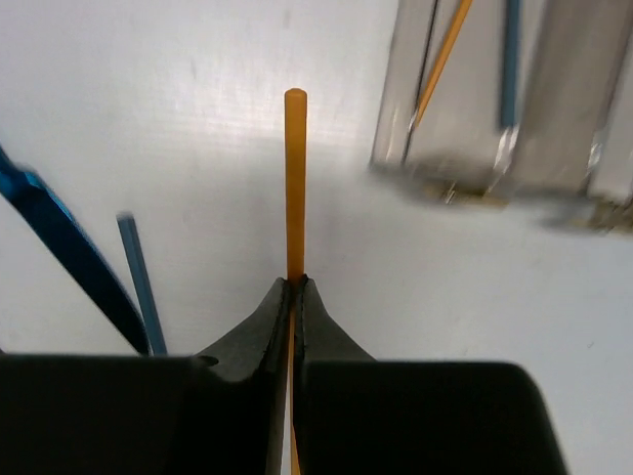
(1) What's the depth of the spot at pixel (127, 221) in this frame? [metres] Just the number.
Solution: 0.216
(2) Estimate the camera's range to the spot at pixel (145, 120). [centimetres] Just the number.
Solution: 20.8
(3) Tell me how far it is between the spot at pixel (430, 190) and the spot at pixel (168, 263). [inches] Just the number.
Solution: 6.0
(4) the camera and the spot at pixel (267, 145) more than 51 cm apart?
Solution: nope
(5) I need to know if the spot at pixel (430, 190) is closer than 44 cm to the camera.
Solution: yep
